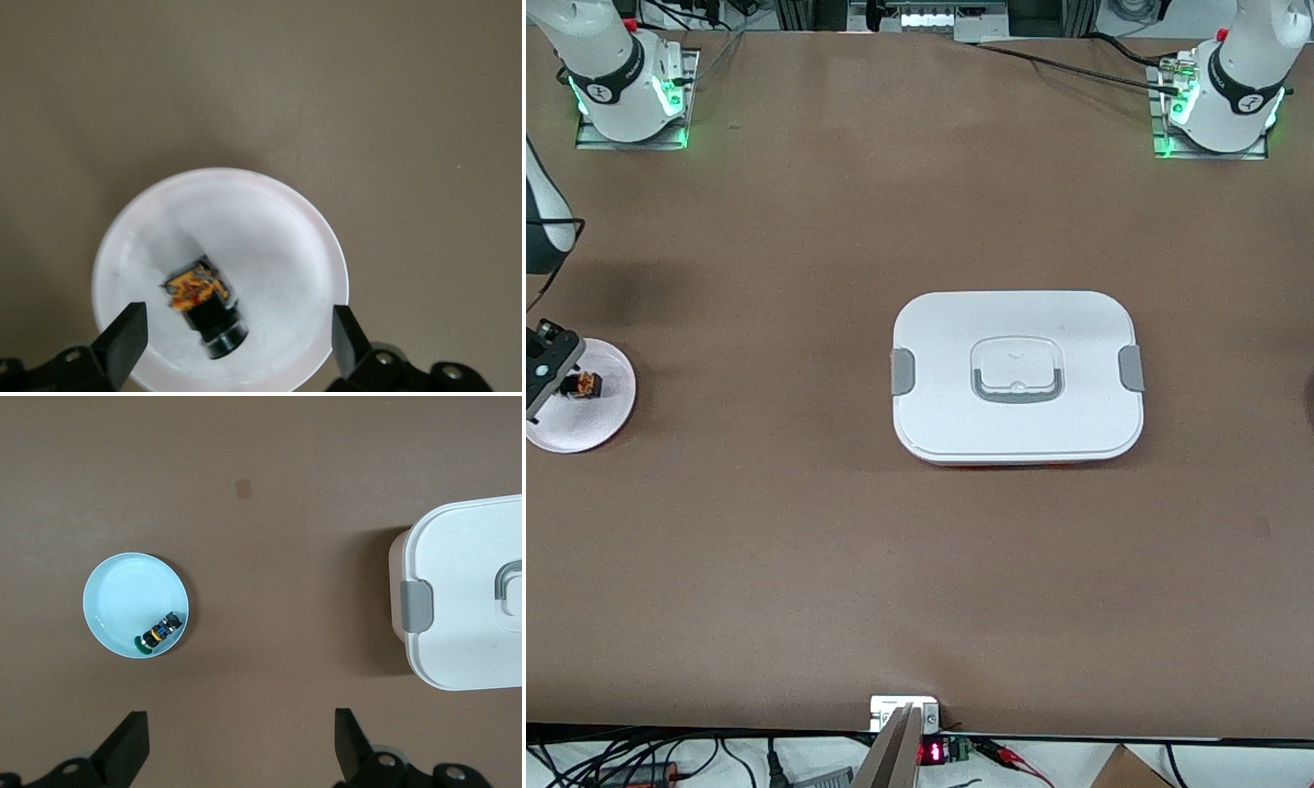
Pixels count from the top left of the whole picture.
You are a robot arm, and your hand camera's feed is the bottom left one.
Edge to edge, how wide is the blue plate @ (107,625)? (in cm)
From the image, the width of the blue plate @ (107,625) is estimated at 18.6 cm.

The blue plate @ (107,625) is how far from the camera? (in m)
The blue plate @ (107,625) is at a depth of 0.564 m.

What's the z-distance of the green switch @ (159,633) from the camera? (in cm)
From the lens, the green switch @ (159,633) is about 52.5 cm away.

